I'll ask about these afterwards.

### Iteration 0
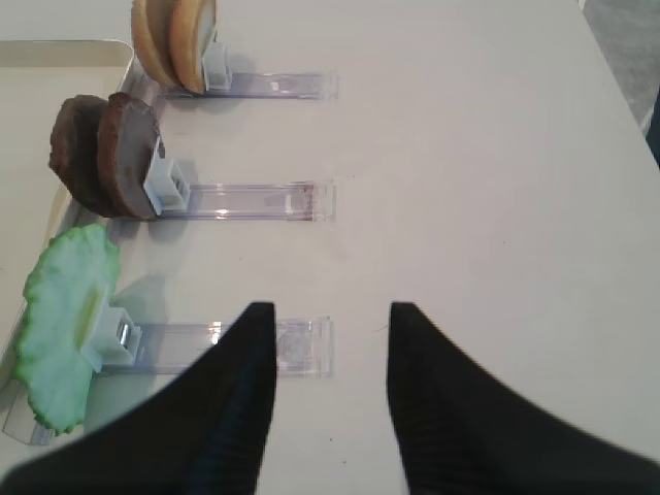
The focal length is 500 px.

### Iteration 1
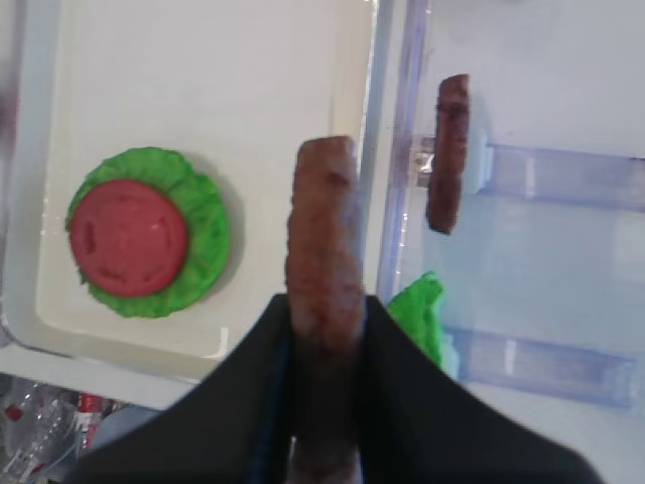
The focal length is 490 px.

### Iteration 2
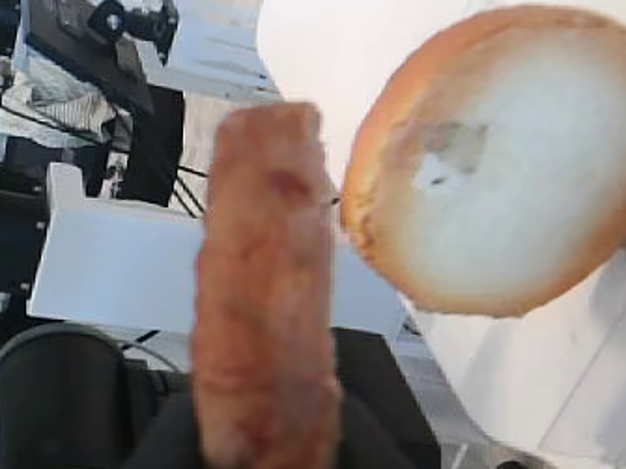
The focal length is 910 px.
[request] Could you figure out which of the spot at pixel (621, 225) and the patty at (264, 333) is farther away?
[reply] The spot at pixel (621, 225).
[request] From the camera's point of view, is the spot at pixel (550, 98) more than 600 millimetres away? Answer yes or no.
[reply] No.
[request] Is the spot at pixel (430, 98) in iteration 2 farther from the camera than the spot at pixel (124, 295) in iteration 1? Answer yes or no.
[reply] No.
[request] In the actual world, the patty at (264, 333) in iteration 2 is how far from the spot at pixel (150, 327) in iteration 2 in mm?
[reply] 869 millimetres.
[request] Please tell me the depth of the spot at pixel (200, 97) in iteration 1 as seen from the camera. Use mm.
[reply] 358 millimetres.
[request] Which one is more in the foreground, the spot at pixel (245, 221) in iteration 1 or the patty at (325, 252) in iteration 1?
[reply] The patty at (325, 252) in iteration 1.
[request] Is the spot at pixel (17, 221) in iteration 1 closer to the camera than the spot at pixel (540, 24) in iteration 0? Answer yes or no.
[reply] Yes.
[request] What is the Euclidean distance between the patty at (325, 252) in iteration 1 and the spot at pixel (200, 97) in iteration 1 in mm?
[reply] 293 millimetres.
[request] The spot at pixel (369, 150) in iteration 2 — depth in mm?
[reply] 247 millimetres.
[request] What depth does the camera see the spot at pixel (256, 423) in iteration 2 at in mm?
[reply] 94 millimetres.
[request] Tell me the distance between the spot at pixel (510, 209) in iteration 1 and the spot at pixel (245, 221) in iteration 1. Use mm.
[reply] 183 millimetres.
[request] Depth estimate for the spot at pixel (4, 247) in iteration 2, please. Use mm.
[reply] 880 millimetres.
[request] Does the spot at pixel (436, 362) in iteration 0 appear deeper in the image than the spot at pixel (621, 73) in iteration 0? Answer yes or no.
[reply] No.
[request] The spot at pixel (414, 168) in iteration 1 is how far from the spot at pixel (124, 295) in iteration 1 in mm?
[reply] 219 millimetres.
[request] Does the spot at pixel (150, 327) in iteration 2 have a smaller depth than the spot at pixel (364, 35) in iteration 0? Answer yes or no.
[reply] No.
